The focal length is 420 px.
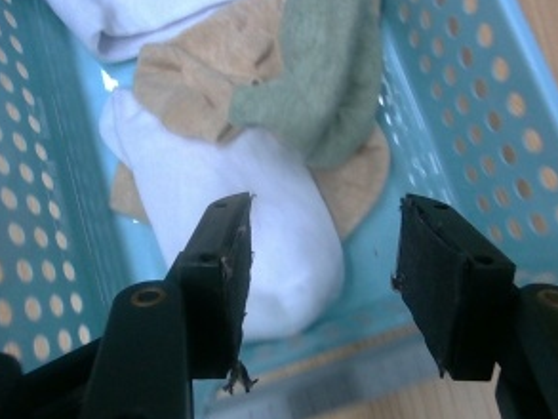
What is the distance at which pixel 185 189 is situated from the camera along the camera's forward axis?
196 mm

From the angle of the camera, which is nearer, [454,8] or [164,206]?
[454,8]

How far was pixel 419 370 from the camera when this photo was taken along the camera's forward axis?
0.126 metres

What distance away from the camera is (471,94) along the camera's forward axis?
0.177 metres

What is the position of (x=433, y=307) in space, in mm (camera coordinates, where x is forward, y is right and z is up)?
(82, 31, -20)

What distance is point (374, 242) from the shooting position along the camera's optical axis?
21.2cm

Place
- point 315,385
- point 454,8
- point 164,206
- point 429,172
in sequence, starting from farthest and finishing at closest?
1. point 429,172
2. point 164,206
3. point 454,8
4. point 315,385

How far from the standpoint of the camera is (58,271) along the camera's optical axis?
0.182 meters

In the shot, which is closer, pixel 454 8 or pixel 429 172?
pixel 454 8

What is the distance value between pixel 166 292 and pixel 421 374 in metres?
0.091

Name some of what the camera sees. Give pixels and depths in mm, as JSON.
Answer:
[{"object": "green sock", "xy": [320, 79], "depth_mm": 164}, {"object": "tan sock", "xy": [189, 86], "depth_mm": 210}]

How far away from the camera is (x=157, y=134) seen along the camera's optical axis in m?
0.201

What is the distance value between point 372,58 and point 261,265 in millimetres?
107

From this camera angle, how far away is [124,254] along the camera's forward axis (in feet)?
0.698

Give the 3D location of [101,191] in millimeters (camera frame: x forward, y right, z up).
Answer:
(218, -93, 9)

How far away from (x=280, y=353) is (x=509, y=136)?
5.03 inches

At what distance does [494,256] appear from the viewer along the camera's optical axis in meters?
0.072

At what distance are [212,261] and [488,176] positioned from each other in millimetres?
154
